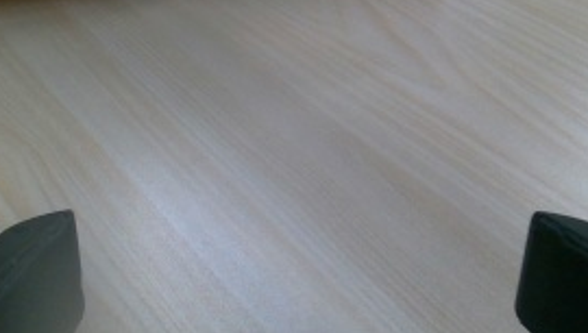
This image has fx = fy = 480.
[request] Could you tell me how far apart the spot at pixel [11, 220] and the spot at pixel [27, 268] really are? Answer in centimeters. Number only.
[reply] 10.6
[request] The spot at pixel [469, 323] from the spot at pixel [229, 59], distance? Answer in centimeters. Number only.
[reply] 14.3
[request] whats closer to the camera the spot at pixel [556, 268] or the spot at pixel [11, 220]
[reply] spot at pixel [556, 268]
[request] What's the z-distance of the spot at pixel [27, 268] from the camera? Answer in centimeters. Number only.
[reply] 6.8
